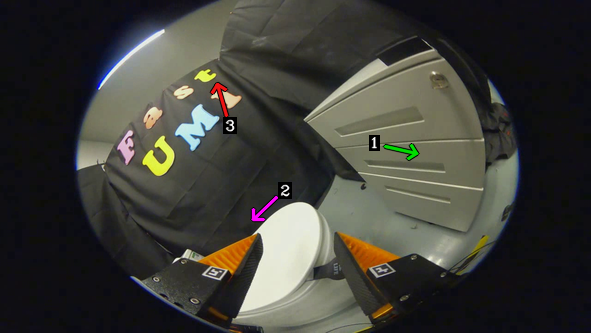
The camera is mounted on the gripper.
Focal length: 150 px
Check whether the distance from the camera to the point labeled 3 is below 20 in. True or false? False
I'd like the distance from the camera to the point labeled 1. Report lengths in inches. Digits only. 7.9
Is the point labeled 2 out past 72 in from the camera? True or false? False
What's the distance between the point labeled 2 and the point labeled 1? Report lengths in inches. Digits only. 41.9
